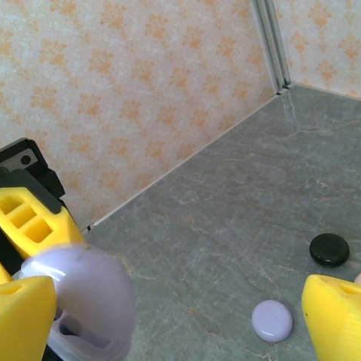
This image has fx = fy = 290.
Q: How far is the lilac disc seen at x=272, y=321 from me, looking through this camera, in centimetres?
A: About 36.3 centimetres
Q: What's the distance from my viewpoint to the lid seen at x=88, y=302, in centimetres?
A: About 10.1 centimetres
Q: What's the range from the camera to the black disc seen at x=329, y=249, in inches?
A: About 15.6 inches
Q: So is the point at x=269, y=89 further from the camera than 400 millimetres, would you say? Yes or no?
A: Yes
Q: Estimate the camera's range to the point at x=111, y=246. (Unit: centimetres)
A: About 62.2 centimetres
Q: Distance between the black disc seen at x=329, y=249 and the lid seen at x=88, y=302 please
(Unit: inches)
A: About 14.9 inches
